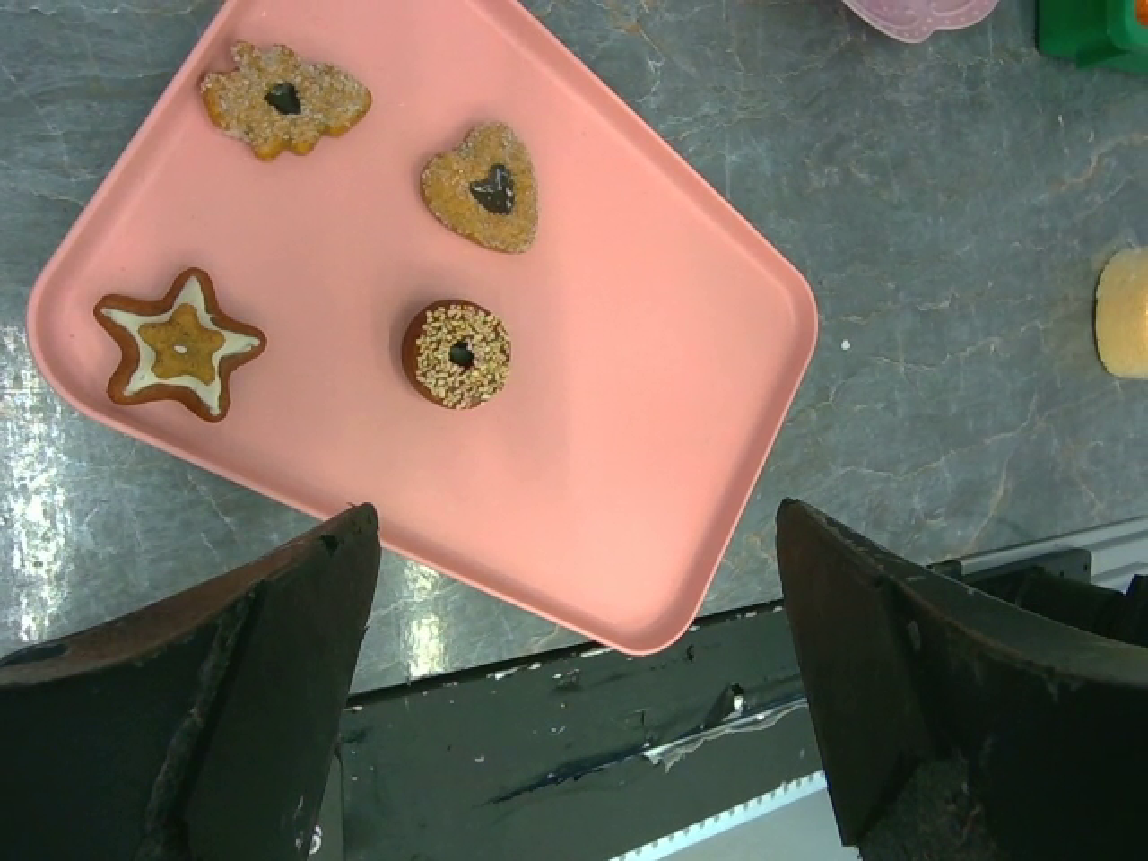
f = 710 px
Camera distance of the brown cookie located at x=479, y=189?
It's 28.6 centimetres away.

I'm trying to tell which is farther from the camera, the sesame donut located at x=456, y=345 or the star cookie located at x=182, y=345.
The sesame donut.

is the sesame donut located at x=456, y=345 thinner than 2 centimetres across
Reply YES or NO.
NO

